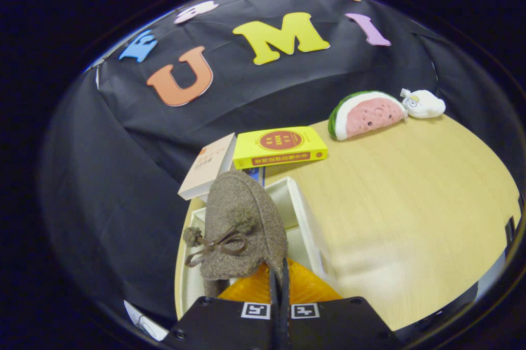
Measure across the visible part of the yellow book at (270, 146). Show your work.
True size ≈ 26.2 cm
Edges: (234, 151), (322, 141)
Size in pixels = √((322 - 234)² + (151 - 141)²) = 89 px
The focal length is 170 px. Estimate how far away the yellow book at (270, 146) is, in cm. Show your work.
Distance from the camera = focal length × true size / size in pixels = 170 × 26.2 / 89 = 50.0 cm
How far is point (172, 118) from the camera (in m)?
0.593
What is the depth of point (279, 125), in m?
0.735
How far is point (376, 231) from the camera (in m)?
0.291
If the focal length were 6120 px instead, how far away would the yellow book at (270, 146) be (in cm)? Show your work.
Distance from the camera = focal length × true size / size in pixels = 6120 × 26.2 / 89 = 1801.6 cm
